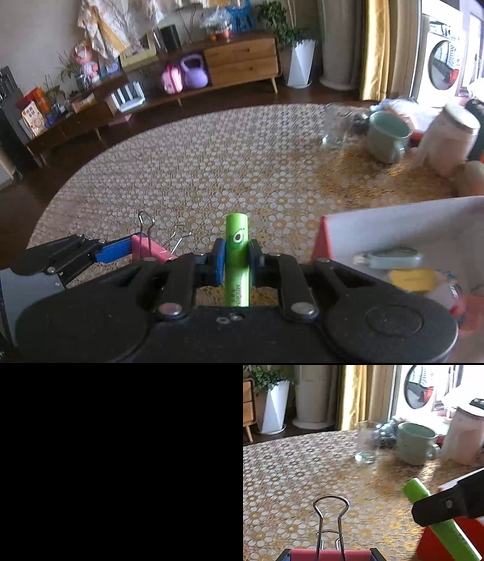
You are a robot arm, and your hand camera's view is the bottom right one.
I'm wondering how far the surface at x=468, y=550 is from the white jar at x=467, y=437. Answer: Approximately 44 cm.
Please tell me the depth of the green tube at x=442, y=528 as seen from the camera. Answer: Roughly 15 cm from the viewpoint.
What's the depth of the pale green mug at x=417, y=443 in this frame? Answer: About 49 cm from the camera.
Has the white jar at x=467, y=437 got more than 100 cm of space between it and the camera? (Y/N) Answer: N.
